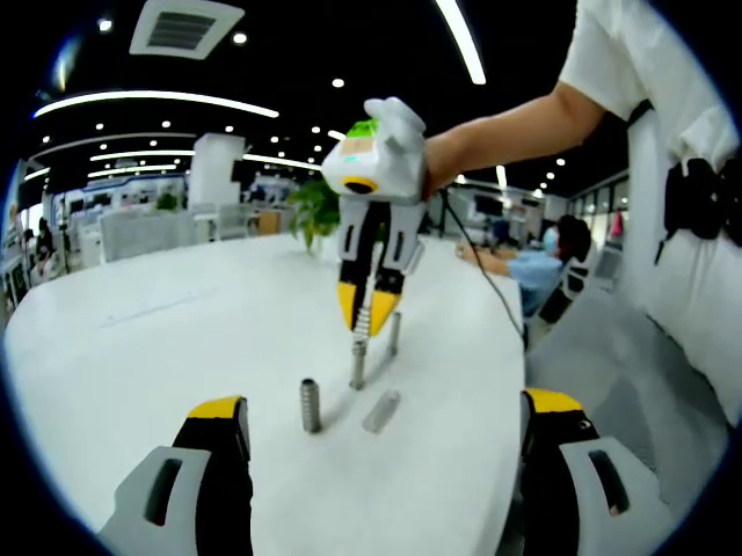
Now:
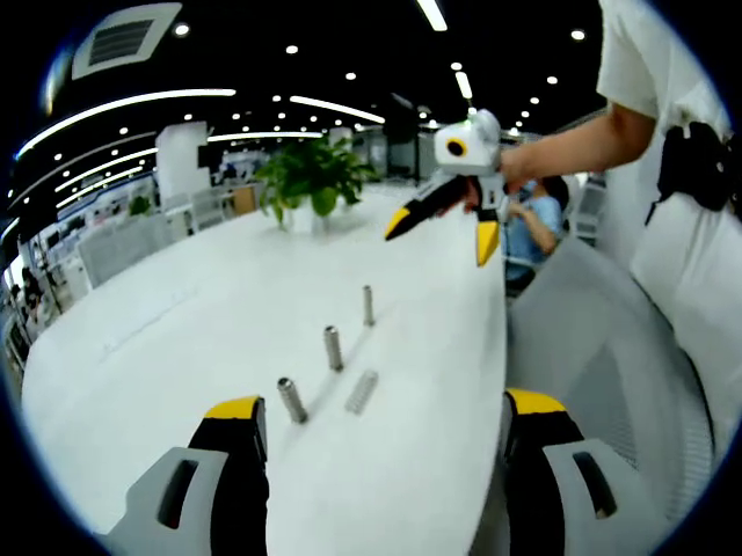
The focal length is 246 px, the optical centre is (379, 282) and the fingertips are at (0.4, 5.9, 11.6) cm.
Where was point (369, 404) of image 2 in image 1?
[388, 425]
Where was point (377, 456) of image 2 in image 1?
[394, 475]
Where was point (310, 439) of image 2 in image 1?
[324, 450]
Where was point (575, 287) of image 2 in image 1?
[593, 328]
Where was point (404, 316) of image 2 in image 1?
[428, 349]
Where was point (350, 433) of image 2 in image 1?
[367, 451]
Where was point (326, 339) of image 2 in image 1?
[356, 354]
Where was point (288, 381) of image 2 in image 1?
[312, 383]
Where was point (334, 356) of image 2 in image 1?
[357, 373]
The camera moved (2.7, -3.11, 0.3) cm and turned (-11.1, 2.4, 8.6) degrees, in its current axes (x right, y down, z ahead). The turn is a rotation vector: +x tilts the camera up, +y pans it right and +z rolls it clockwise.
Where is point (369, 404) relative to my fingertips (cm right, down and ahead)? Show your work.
Same point in image 1: (388, 425)
Lens distortion: too large to triangulate
Depth: about 22.3 cm
Right of the camera: about -1.0 cm
Down from the camera: about 12.0 cm
Offset = (right, down, depth) - fingertips = (-1.0, 12.0, 22.3) - (0.4, 5.9, 11.6) = (-1.4, 6.1, 10.7) cm
Between the fingers? no
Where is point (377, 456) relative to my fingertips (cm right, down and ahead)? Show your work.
Same point in image 1: (394, 475)
Lens distortion: too large to triangulate
Depth: about 17.1 cm
Right of the camera: about -0.2 cm
Down from the camera: about 14.8 cm
Offset = (right, down, depth) - fingertips = (-0.2, 14.8, 17.1) - (0.4, 5.9, 11.6) = (-0.6, 8.9, 5.5) cm
Between the fingers? no
